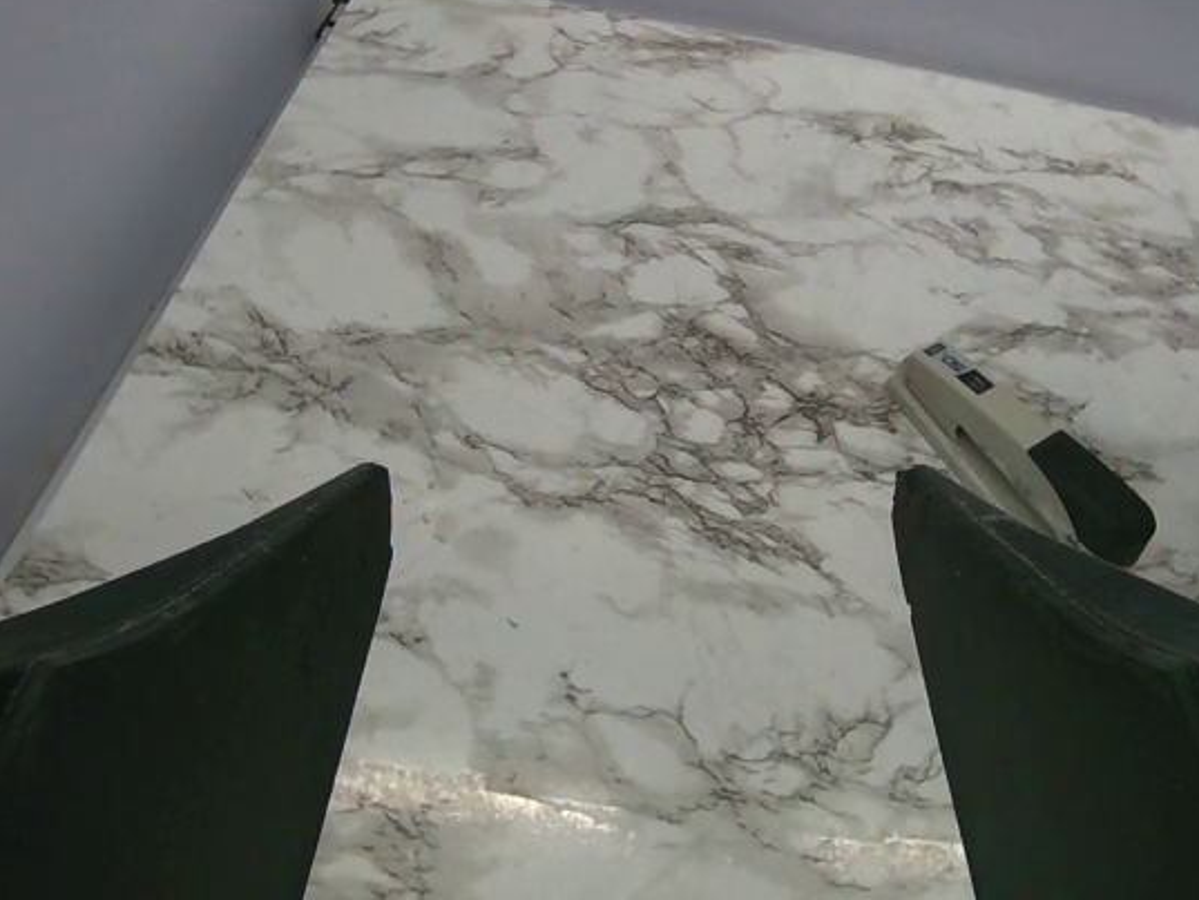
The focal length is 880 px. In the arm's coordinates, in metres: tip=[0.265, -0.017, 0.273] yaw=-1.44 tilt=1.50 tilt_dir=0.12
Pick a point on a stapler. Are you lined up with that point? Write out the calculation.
Stapler: pixel (1010, 454)
Spot straight below the gripper: (581, 784)
Gap right in the image ≈ 0.200 m
Gap up in the image ≈ 0.146 m
Image right, in the arm's axes = (cos(yaw), sin(yaw)) = (cos(-1.44), sin(-1.44)) = (0.130, -0.991)
Image up, in the arm's axes = (-sin(yaw), cos(yaw)) = (0.991, 0.130)
Move = gap right × image right + gap up × image up = 0.200 × (0.130, -0.991) + 0.146 × (0.991, 0.130) = (0.171, -0.179) m
Goal = tip + move = (0.265, -0.017) + (0.171, -0.179) = (0.436, -0.196) m
Length of the move = √(0.171² + (-0.179)²) = 0.248 m
Lined up (within 0.02 m)? 0.248 ≥ 0.02, so no
